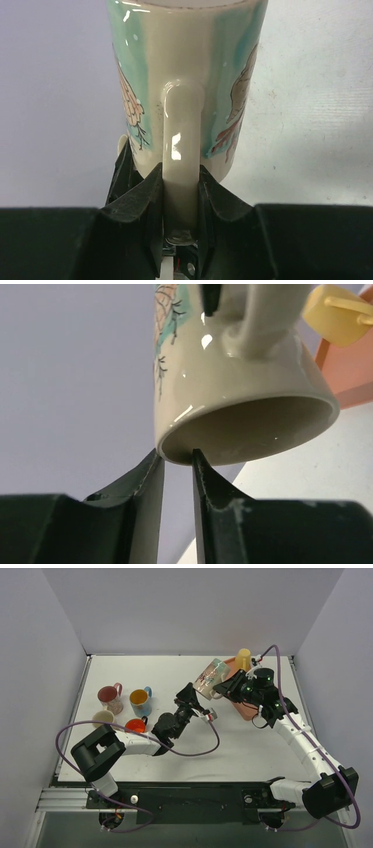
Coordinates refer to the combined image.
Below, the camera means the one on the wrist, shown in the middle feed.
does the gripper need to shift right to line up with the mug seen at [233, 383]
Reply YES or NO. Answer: YES
